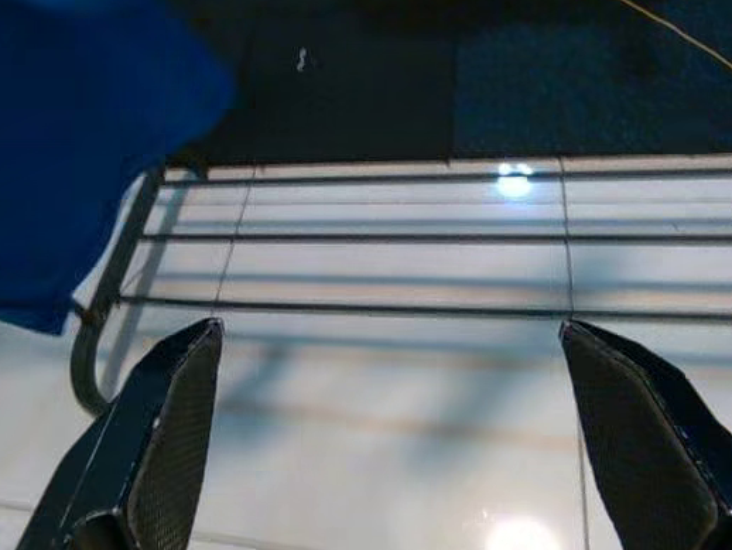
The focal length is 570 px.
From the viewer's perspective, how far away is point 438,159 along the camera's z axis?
0.935 metres

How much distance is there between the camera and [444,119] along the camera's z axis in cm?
97.0

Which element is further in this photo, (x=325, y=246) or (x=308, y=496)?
(x=325, y=246)

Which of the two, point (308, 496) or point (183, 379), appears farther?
point (308, 496)

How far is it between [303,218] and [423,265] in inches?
8.45

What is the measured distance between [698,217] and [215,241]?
28.37 inches

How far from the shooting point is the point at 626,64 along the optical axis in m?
0.964

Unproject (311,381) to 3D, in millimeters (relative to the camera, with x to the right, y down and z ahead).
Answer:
(-74, 145, 787)

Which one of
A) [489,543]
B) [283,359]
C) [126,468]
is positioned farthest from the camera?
[283,359]

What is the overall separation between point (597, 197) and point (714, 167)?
16.8 cm

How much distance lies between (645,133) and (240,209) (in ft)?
2.139

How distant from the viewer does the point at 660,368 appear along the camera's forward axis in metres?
0.087

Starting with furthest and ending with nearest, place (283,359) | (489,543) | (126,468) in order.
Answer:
1. (283,359)
2. (489,543)
3. (126,468)

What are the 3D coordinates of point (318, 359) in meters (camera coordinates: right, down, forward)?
(-0.066, 0.118, 0.798)

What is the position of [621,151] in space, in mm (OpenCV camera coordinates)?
(388, -187, 879)

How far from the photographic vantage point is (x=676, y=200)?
832mm

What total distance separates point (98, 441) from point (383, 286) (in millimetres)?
759

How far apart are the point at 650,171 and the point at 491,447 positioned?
462 millimetres

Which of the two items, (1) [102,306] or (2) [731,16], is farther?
(2) [731,16]

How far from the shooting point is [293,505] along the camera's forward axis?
71.5 cm

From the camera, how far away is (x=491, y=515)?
67.1cm

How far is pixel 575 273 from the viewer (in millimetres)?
795

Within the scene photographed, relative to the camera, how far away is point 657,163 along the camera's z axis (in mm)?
860
